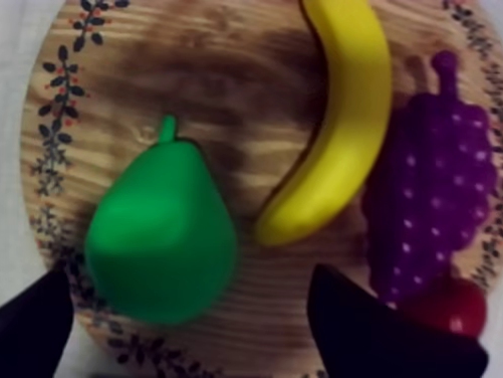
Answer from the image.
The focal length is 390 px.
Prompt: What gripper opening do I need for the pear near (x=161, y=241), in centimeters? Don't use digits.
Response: six centimetres

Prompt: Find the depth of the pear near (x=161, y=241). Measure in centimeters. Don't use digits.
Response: fourteen centimetres

